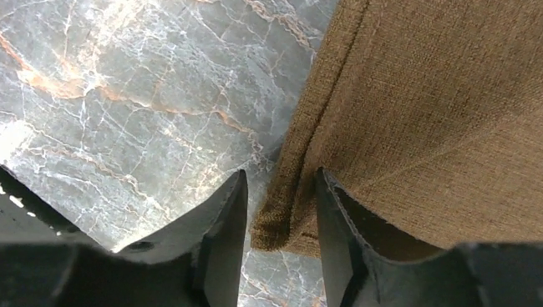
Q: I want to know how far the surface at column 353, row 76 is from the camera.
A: Estimated at 0.140 m.
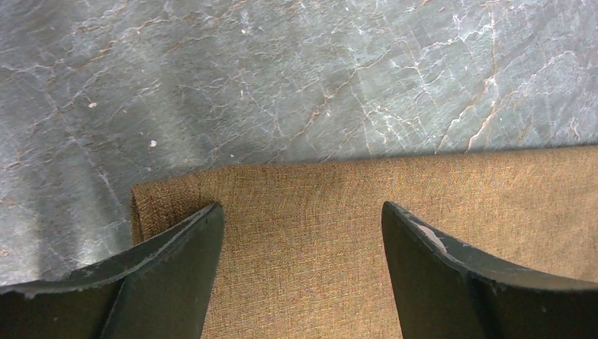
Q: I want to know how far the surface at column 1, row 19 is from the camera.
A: Estimated at 0.113 m.
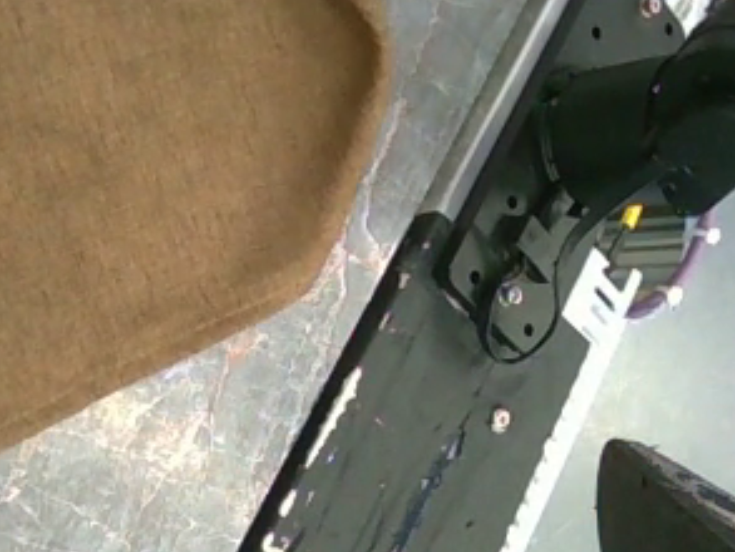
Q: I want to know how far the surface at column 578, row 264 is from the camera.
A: Estimated at 0.511 m.
